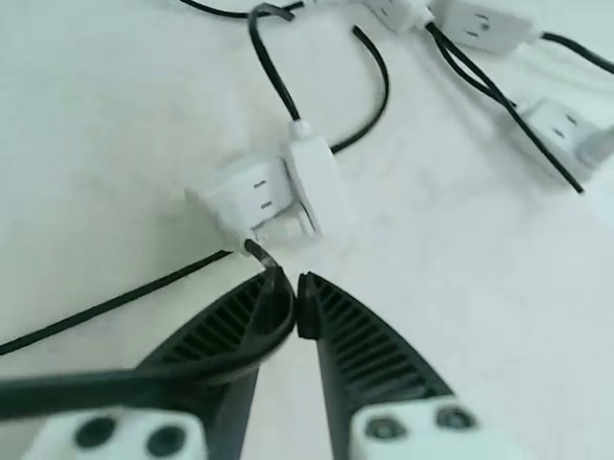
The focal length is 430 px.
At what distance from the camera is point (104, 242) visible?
226 millimetres

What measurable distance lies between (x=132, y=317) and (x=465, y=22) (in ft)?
0.805

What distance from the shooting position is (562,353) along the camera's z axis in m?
0.222

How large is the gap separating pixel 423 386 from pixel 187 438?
4.5 cm

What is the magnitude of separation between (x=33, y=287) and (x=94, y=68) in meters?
0.130

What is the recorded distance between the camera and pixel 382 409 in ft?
0.259

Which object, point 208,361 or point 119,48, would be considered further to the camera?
point 119,48

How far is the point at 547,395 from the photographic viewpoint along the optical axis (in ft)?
0.708

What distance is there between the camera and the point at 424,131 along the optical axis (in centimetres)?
25.6

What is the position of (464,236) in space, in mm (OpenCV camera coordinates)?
(82, 3, 238)

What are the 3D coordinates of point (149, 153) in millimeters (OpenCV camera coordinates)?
(-93, -43, 243)

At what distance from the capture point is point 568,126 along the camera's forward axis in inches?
9.63

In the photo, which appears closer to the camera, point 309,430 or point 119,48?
point 309,430

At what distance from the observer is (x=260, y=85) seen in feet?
0.850

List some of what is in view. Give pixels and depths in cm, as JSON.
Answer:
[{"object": "white socket", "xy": [247, 196], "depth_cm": 20.5}, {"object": "white two-prong plug", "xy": [316, 183], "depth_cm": 20.7}]

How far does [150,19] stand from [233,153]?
0.349ft

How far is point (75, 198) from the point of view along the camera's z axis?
232 millimetres

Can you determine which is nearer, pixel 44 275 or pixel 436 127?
pixel 44 275
